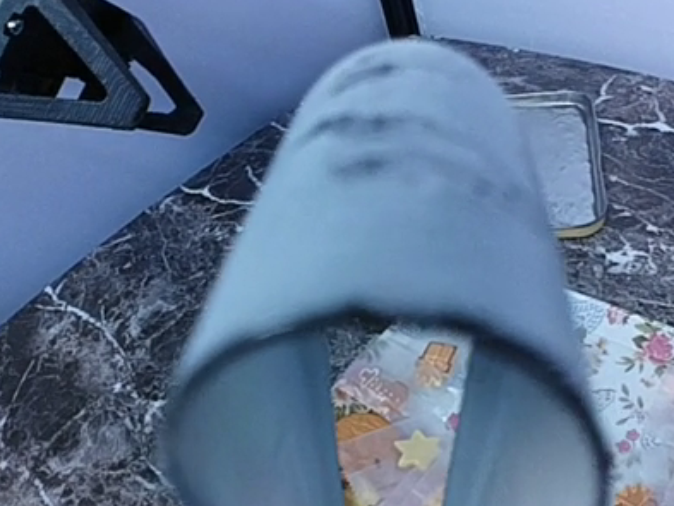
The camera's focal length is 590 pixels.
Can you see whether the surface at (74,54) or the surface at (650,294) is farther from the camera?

The surface at (650,294).

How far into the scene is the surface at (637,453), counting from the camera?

23.0 cm.

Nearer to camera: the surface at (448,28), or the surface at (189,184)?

The surface at (189,184).

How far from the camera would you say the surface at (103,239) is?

57.4 cm.

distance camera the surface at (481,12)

63.2 cm.

